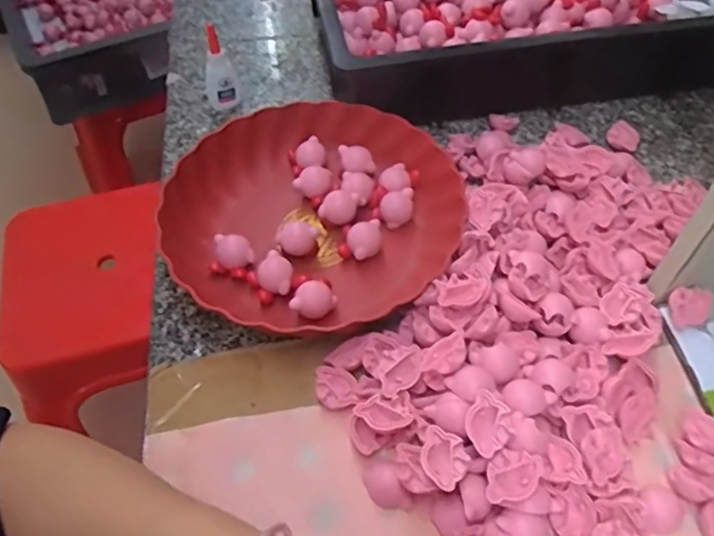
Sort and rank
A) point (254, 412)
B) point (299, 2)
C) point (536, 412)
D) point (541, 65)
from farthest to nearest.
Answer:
1. point (299, 2)
2. point (541, 65)
3. point (254, 412)
4. point (536, 412)

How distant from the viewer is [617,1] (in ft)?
2.054

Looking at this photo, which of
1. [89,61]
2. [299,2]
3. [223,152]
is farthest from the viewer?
[89,61]

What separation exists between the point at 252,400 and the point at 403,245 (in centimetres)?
18.7

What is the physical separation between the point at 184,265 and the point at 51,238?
447 mm

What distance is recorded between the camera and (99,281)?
32.46 inches

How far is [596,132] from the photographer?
0.607 meters

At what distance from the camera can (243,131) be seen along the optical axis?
21.30 inches

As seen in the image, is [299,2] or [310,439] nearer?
[310,439]

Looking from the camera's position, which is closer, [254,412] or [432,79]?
[254,412]

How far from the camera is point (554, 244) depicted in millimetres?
491

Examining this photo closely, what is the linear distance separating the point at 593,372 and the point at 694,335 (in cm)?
8.5

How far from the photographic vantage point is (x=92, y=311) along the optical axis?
0.825 m

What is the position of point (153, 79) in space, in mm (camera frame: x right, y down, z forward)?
(-330, -304, 979)

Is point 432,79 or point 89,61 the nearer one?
point 432,79

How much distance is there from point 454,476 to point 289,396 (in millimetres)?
130

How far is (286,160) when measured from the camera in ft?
1.841

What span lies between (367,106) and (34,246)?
20.83 inches

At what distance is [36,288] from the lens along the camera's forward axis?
0.808m

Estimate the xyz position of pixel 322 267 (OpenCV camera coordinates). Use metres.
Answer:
(-0.029, 0.000, 0.505)

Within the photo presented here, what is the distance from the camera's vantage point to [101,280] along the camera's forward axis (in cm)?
82.3

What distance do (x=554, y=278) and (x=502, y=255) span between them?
41mm

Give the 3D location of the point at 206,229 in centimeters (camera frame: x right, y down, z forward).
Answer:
(-13.0, -3.3, 52.0)
